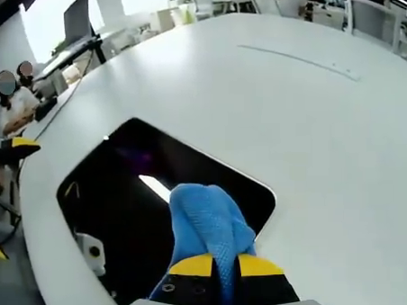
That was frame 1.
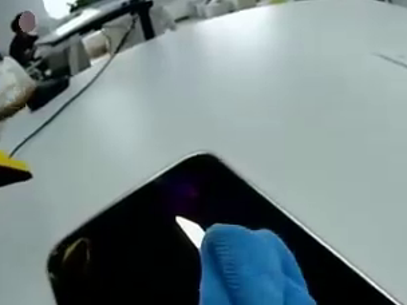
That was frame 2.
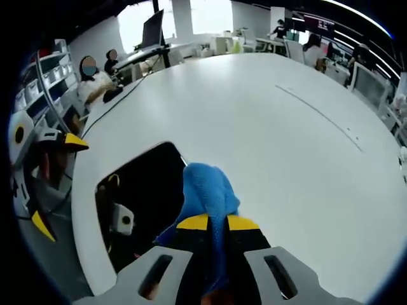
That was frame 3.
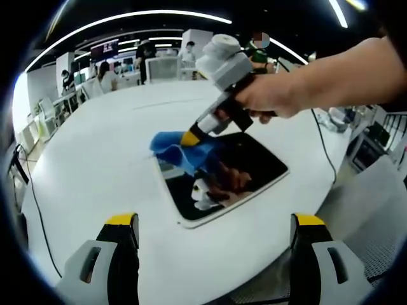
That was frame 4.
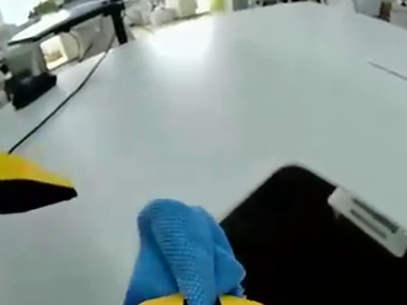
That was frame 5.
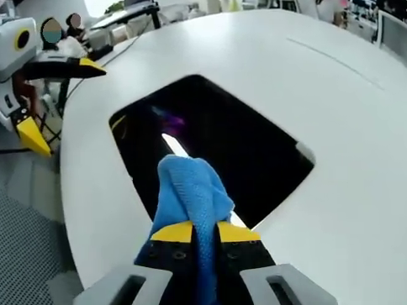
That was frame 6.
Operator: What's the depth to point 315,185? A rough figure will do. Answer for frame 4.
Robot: It's about 23 centimetres away.
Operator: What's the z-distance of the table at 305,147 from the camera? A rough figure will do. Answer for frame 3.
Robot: Looks like 18 centimetres.
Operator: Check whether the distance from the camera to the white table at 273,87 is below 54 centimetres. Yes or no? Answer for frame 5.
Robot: yes
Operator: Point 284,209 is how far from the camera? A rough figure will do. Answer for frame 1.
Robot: It's about 14 centimetres away.
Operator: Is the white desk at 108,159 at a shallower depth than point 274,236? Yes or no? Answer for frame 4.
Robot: no
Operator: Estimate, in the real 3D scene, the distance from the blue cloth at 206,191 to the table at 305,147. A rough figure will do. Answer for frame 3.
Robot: roughly 18 centimetres
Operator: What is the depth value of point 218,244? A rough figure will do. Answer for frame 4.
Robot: I'd say 14 centimetres.
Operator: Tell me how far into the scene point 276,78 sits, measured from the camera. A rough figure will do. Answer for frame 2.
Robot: Roughly 33 centimetres.
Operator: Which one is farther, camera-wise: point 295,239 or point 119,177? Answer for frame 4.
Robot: Point 119,177 sits farther back.
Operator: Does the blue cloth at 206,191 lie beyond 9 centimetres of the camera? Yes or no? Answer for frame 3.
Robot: yes
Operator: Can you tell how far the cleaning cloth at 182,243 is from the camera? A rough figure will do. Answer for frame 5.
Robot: 11 centimetres, roughly.
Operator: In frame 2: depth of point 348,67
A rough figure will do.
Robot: I'd estimate 33 centimetres.
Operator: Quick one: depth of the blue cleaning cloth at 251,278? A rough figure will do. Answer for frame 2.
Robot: I'd say 10 centimetres.
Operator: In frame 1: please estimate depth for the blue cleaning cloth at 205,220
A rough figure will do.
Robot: Somewhere near 11 centimetres.
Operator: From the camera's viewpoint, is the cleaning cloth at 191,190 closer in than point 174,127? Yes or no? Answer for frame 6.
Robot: yes
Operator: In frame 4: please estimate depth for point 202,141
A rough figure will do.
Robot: It's about 23 centimetres away.
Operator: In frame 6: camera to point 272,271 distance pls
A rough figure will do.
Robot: Its depth is about 6 centimetres.
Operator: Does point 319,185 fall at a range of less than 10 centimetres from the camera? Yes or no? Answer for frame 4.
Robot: no
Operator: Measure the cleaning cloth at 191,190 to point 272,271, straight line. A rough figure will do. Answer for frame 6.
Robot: Straight line: 7 centimetres.
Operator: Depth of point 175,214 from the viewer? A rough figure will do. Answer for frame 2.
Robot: Point 175,214 sits about 19 centimetres away.
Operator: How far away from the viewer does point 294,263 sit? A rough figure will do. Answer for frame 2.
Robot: Roughly 12 centimetres from the viewpoint.
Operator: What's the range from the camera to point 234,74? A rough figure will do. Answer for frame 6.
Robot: It's roughly 27 centimetres from the lens.
